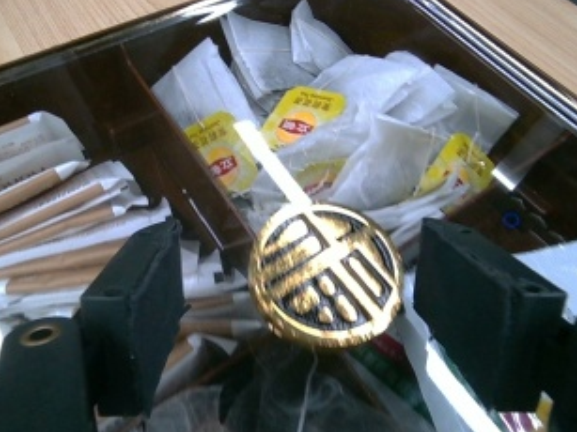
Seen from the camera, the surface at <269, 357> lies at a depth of 4.3 inches.
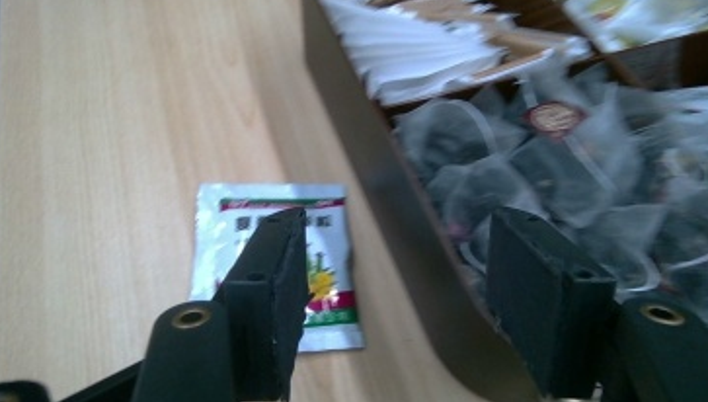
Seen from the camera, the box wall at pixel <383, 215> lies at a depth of 7.6 inches.
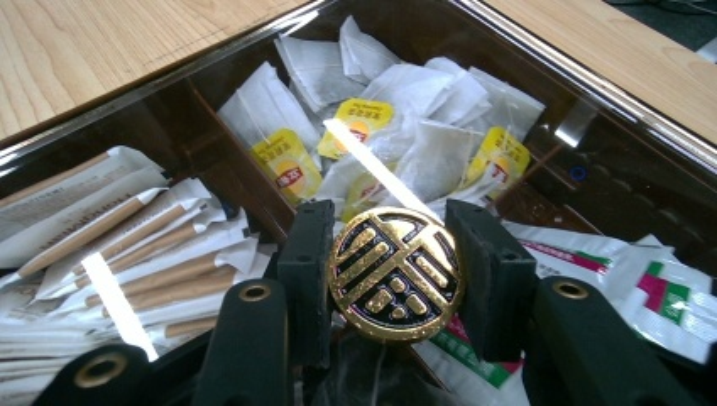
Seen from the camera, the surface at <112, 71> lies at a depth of 9.2 inches.
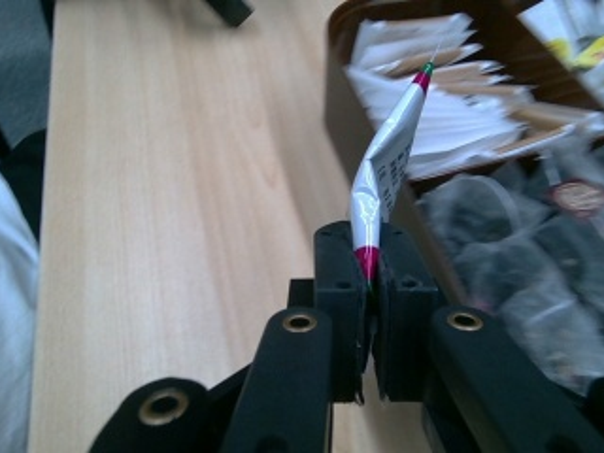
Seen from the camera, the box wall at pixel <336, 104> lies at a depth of 8.9 inches.
